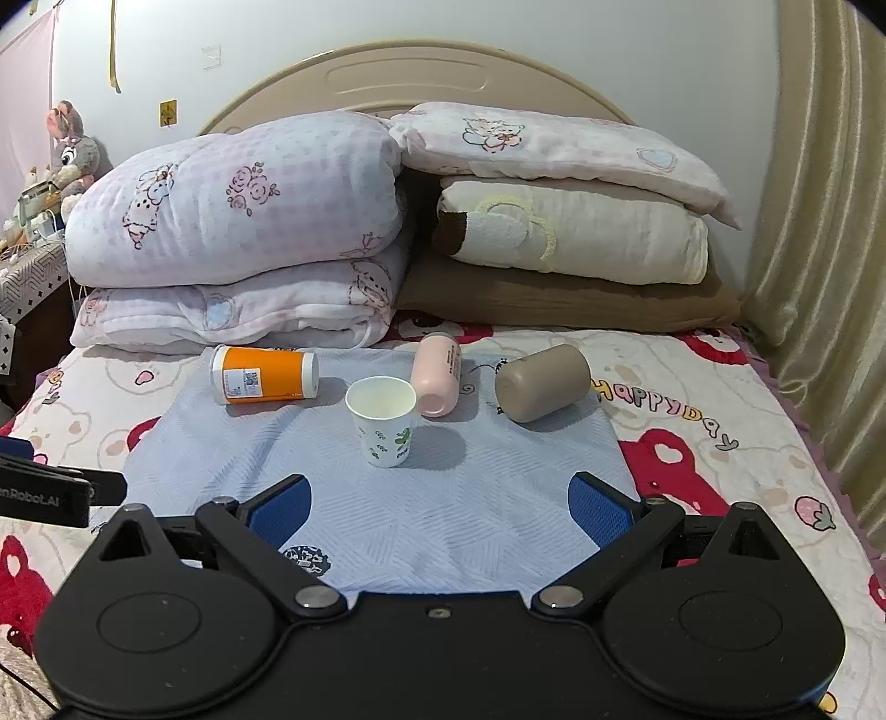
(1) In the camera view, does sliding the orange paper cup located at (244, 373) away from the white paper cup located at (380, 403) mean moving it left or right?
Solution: left
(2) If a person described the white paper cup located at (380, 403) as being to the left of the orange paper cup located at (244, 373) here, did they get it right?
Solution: no
